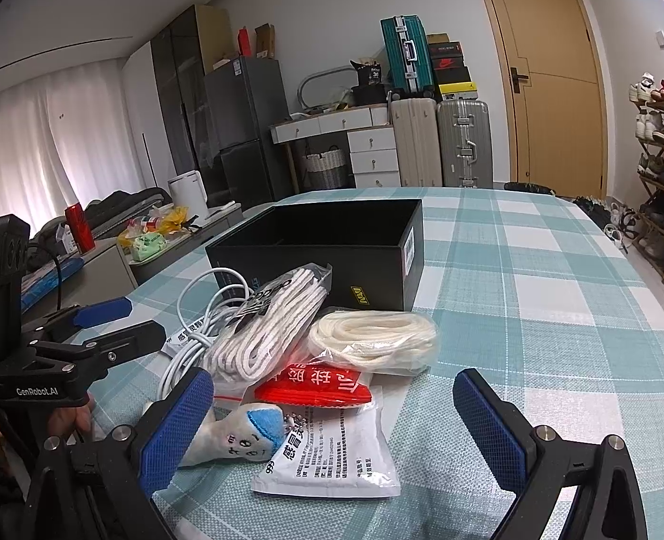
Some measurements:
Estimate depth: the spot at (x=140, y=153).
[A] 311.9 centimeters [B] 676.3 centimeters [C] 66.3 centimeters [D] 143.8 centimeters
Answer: A
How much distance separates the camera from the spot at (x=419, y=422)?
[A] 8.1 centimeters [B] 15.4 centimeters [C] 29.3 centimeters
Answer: B
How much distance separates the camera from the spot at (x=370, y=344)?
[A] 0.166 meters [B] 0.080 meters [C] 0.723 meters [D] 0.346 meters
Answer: A
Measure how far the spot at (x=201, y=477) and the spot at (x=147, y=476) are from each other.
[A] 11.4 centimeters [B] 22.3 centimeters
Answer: A
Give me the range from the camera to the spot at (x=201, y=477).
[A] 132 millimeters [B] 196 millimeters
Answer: A
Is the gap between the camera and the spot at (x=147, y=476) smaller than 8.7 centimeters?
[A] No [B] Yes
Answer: B
